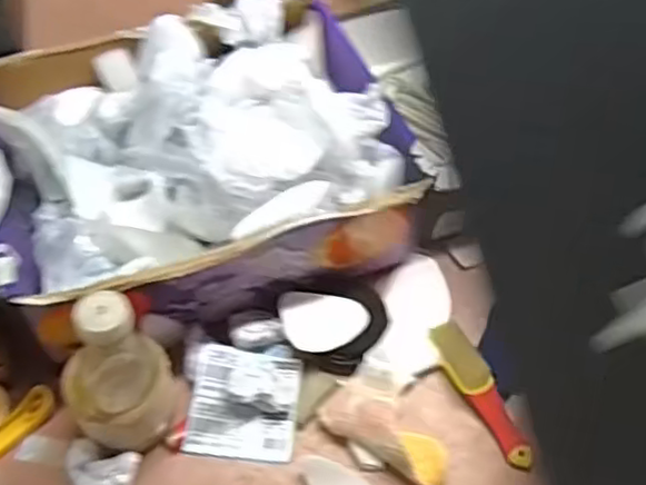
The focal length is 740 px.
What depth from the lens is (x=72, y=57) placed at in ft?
2.807

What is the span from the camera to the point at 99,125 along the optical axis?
798mm

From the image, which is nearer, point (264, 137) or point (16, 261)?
point (16, 261)

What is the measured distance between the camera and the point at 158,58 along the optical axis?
0.799 metres

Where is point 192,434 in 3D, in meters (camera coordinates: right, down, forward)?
(-0.122, 0.180, 0.699)

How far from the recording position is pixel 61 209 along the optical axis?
0.769 metres

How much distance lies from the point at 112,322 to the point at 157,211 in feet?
0.672

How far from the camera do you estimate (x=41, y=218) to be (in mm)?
764

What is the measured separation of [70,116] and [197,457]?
393 millimetres

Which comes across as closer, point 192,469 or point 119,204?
point 192,469

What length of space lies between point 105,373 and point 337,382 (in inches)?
8.89

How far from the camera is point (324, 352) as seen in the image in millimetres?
730

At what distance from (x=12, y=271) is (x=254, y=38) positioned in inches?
16.80

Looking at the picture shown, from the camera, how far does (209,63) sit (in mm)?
862

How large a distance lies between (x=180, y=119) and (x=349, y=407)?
338mm

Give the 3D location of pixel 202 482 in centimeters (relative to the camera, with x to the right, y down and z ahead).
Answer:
(-11.0, 22.0, 68.3)

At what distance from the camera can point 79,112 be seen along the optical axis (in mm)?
823

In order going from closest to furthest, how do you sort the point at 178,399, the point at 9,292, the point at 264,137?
the point at 9,292, the point at 178,399, the point at 264,137

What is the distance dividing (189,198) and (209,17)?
0.251m

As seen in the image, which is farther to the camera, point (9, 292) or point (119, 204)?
point (119, 204)

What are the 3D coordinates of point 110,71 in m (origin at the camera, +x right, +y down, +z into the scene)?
(-0.235, -0.189, 0.823)

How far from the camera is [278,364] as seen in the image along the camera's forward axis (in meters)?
0.737

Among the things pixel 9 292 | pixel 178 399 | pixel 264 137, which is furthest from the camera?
pixel 264 137
